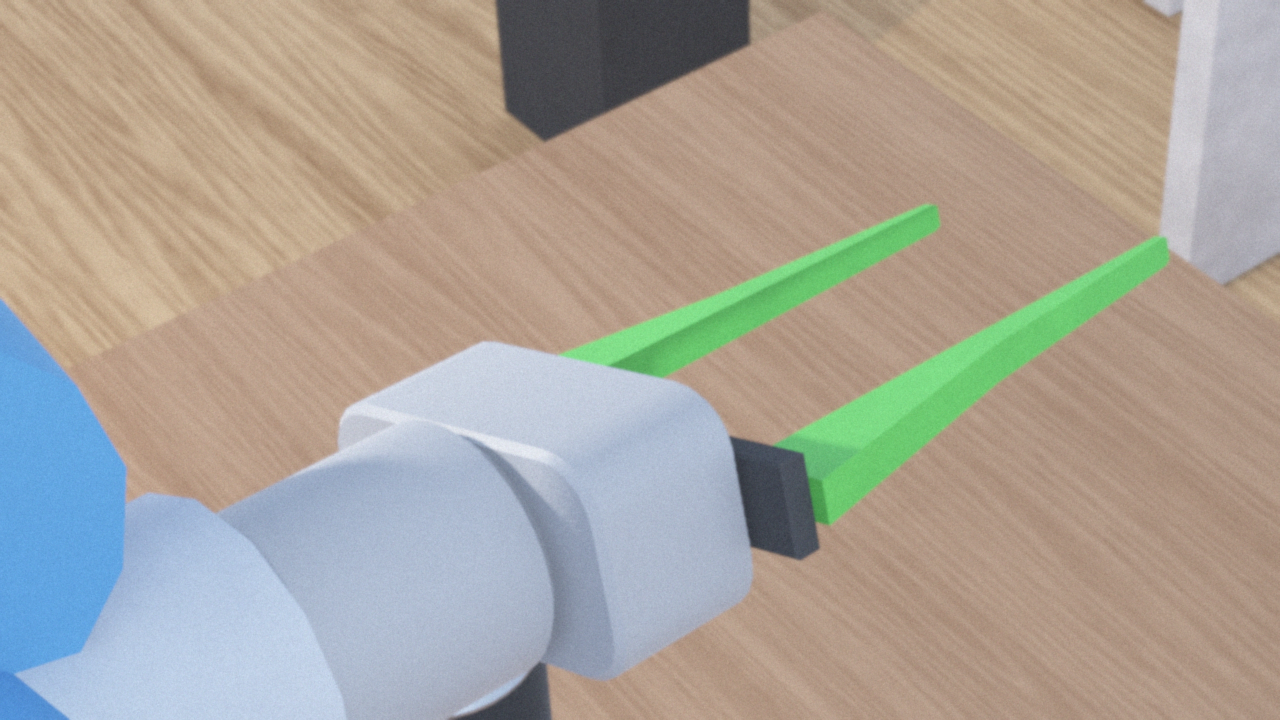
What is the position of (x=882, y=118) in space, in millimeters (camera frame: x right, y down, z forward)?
(90, -90, 1034)

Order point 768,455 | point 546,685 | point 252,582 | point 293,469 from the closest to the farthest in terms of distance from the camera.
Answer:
point 252,582, point 768,455, point 546,685, point 293,469

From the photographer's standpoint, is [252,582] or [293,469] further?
[293,469]

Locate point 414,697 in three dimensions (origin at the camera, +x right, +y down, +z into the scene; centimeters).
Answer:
(-3.6, 5.5, 44.9)

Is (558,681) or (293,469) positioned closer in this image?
(558,681)

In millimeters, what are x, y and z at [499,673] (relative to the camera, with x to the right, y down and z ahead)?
(-24, 52, 465)

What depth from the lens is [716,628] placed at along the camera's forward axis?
845mm

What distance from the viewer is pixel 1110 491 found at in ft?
2.895

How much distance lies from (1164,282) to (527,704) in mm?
373

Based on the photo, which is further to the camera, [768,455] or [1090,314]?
[1090,314]

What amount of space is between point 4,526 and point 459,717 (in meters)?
0.277

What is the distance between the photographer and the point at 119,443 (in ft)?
3.014

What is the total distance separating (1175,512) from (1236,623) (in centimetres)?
4.9

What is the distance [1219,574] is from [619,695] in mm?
189

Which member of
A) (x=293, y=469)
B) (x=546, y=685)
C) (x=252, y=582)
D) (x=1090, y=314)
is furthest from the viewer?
(x=293, y=469)

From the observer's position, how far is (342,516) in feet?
1.471

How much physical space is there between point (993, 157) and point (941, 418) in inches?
20.66

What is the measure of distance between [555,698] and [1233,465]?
0.765 feet

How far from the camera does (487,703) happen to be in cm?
65.4

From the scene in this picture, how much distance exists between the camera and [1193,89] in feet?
6.678

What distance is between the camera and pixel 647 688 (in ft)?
2.718

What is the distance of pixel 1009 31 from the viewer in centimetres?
244.9

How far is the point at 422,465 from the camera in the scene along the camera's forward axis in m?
0.461
